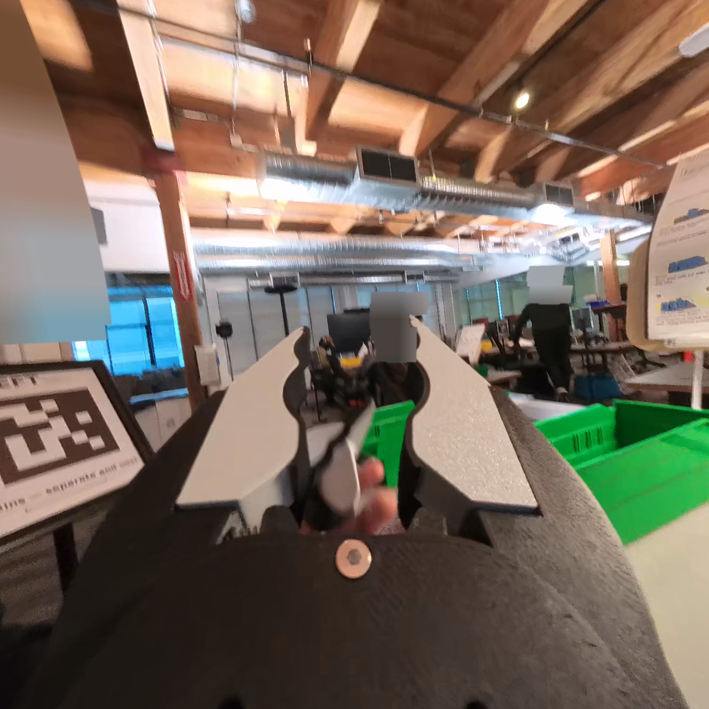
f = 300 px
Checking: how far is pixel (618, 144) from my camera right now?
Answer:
Roughly 363.1 cm.
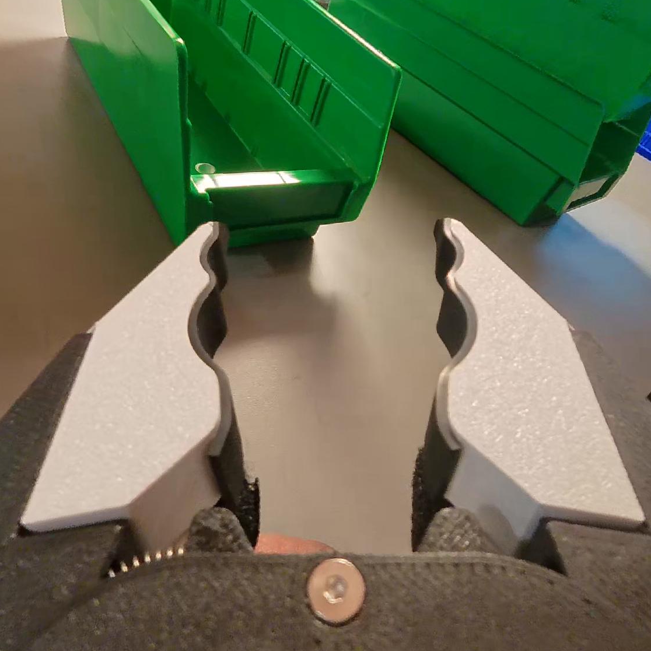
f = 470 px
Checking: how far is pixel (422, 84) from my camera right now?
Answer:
Roughly 36.7 cm.
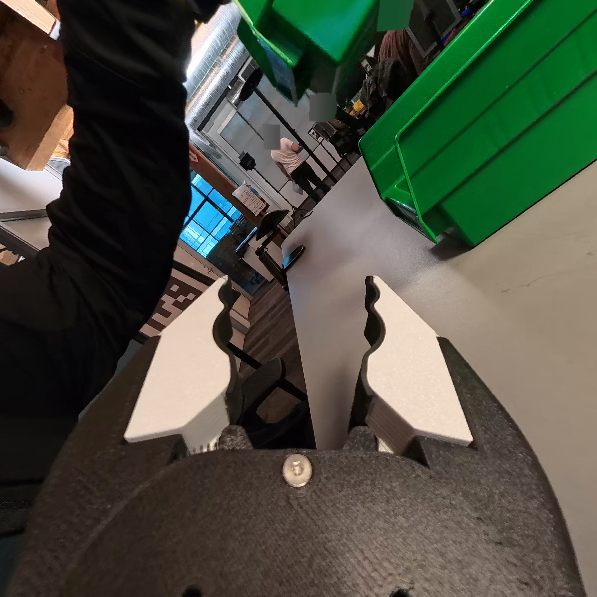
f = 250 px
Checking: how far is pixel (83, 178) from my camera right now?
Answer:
Roughly 25.3 cm.
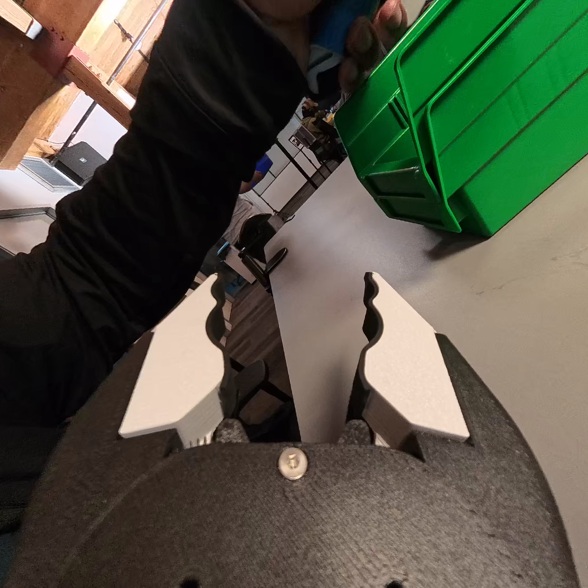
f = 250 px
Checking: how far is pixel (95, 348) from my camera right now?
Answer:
Roughly 27.1 cm.
